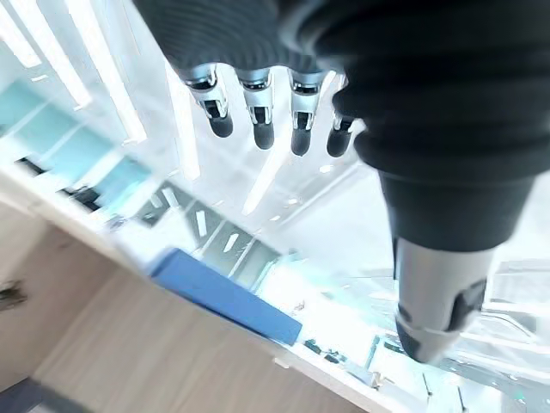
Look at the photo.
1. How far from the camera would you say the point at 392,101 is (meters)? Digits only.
0.052
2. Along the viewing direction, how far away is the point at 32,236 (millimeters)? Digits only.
312
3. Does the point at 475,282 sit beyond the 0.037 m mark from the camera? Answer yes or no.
Yes.
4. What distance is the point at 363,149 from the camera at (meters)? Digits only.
0.065
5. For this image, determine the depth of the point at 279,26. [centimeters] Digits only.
6.3
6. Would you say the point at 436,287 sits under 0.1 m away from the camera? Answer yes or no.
Yes.
